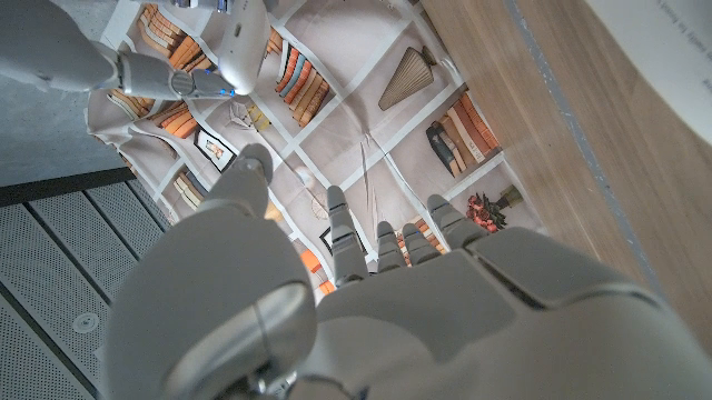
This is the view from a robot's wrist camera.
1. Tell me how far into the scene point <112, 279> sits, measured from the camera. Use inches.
It's about 44 in away.
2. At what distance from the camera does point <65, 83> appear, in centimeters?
Around 13 cm.
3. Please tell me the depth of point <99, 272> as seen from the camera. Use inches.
Approximately 43 in.
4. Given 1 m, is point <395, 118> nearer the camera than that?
yes
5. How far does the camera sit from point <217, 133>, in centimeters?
Approximately 62 cm.
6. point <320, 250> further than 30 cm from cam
yes
